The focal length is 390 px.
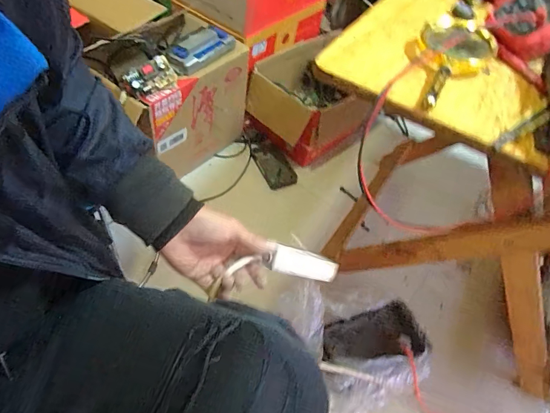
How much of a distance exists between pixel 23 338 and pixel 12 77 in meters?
0.305

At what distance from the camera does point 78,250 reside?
37.6cm

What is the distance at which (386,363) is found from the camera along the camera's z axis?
29.71 inches

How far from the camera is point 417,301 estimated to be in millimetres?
934

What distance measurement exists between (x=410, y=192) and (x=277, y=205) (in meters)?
0.372

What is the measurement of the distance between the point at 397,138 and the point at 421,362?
71.2 cm

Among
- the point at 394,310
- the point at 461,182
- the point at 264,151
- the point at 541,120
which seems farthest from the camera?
the point at 264,151

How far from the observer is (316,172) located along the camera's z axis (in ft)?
3.694

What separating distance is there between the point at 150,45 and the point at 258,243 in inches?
22.81

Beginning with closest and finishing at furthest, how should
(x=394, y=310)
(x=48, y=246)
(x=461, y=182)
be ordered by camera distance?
1. (x=48, y=246)
2. (x=394, y=310)
3. (x=461, y=182)

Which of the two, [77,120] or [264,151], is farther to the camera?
[264,151]

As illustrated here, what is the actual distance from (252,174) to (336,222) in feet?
0.871

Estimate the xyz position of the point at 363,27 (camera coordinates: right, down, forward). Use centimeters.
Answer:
(11.7, -23.8, 52.6)

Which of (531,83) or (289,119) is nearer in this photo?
(531,83)

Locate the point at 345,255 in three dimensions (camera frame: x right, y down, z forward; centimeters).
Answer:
(13.9, 9.7, 77.6)

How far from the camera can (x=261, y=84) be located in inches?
40.35

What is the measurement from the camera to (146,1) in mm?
1004

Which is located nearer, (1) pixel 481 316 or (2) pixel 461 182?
(1) pixel 481 316

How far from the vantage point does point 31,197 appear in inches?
10.78

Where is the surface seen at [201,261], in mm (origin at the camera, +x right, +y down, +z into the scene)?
(-89, 66, 467)

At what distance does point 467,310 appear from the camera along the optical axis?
2.945 feet

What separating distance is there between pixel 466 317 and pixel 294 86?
77.8 cm

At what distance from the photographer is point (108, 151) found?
385 mm
